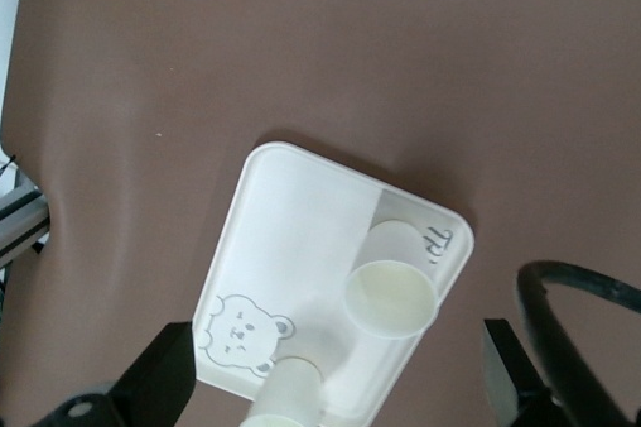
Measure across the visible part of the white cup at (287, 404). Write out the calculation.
Real span ≈ 6.4 cm
Opposite edges: (252, 403), (319, 406)
Span in the image = √((319 − 252)² + (406 − 403)²) = 67 px
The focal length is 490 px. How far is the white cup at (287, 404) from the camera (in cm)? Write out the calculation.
Depth = focal length × real span / span in the image = 490 × 6.4 / 67 = 46.8 cm
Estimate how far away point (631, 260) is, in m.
0.446
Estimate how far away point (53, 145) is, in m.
0.463
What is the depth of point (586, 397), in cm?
9.3
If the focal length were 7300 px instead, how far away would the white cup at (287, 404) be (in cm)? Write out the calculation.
Depth = focal length × real span / span in the image = 7300 × 6.4 / 67 = 697.3 cm
